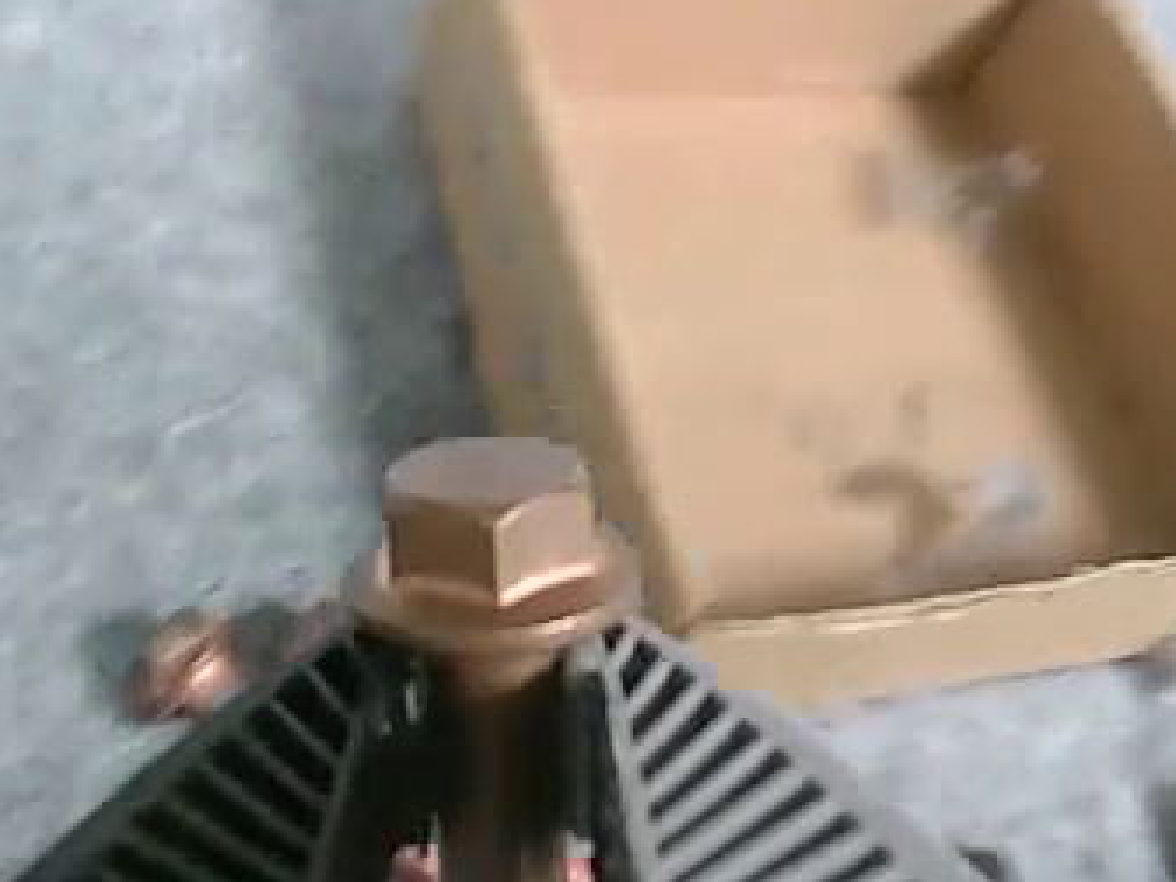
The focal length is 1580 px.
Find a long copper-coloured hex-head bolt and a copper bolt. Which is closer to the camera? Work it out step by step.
Long copper-coloured hex-head bolt: at (498, 568), depth ≈ 11.5 cm
Copper bolt: at (187, 670), depth ≈ 25.1 cm
Depths: 11.5 < 25.1
Closer: long copper-coloured hex-head bolt
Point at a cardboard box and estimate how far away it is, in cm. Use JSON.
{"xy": [855, 243], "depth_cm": 36.4}
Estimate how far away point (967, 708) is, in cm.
30.2
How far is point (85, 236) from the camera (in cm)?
30.6
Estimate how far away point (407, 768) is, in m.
0.119
